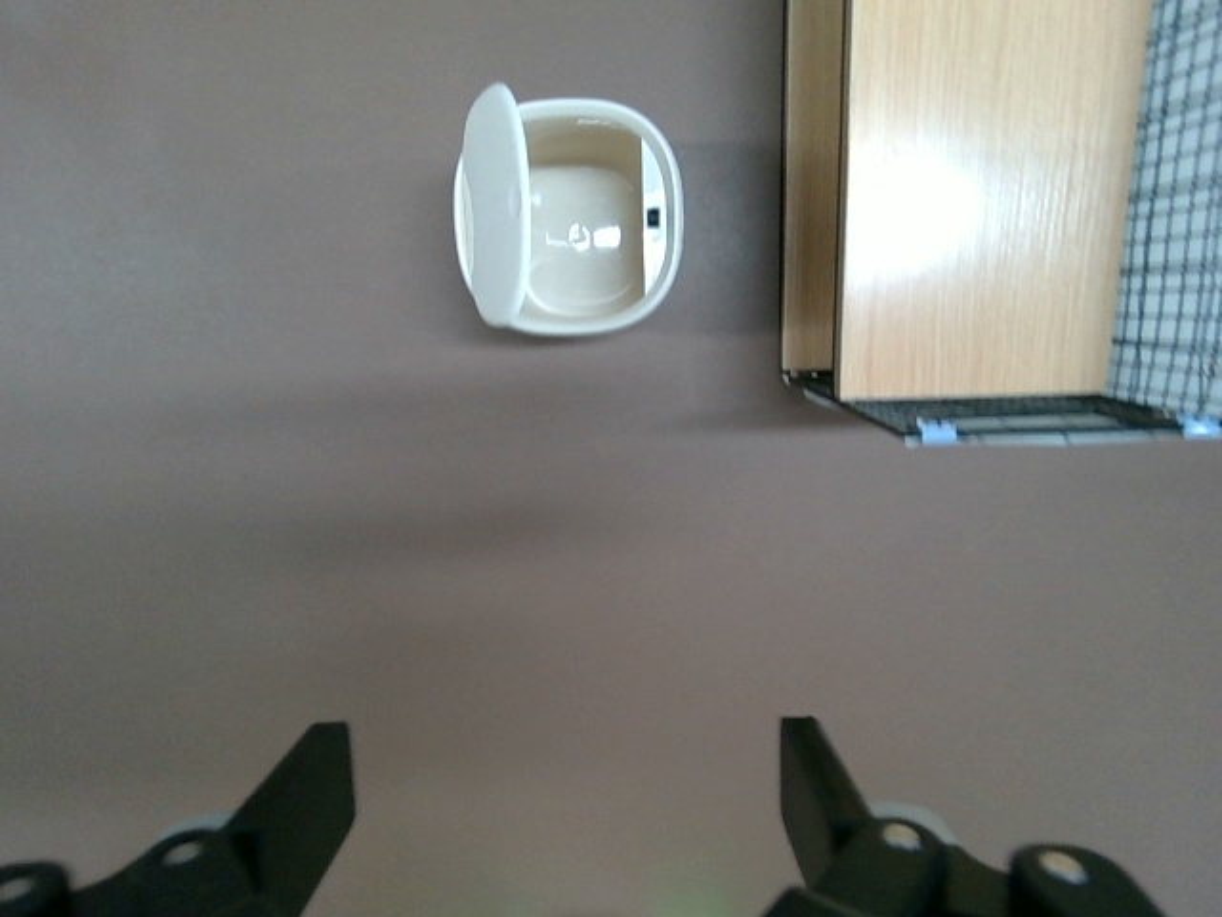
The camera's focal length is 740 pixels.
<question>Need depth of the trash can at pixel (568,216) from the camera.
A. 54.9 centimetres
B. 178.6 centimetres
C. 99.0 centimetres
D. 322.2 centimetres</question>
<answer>A. 54.9 centimetres</answer>
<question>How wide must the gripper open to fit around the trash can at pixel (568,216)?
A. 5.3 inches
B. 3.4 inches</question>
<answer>A. 5.3 inches</answer>
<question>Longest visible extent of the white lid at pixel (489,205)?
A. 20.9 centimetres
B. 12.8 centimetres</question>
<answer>B. 12.8 centimetres</answer>
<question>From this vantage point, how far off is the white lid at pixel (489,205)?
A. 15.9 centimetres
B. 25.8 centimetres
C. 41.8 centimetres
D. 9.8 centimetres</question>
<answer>C. 41.8 centimetres</answer>
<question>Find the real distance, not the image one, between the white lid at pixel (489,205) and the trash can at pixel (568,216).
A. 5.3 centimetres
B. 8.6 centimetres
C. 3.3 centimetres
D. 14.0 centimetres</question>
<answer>D. 14.0 centimetres</answer>
